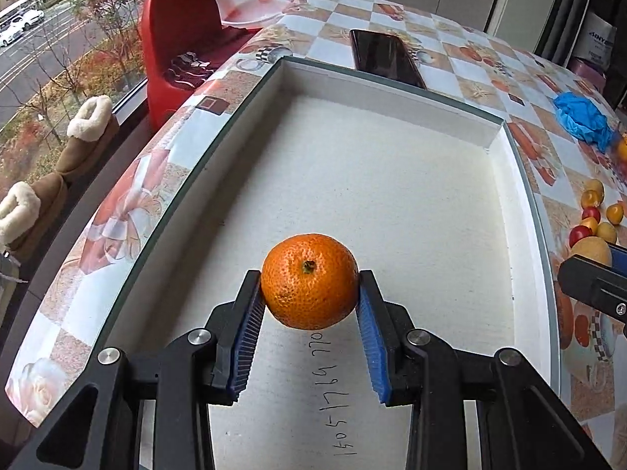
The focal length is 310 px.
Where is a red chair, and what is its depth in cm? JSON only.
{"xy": [180, 34], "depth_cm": 74.4}
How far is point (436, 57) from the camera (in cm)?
38.4
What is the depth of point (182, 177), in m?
0.195
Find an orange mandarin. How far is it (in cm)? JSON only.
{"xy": [310, 281], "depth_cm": 10.2}
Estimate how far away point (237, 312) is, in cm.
9.4
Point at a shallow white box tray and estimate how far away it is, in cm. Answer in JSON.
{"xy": [387, 183], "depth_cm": 21.2}
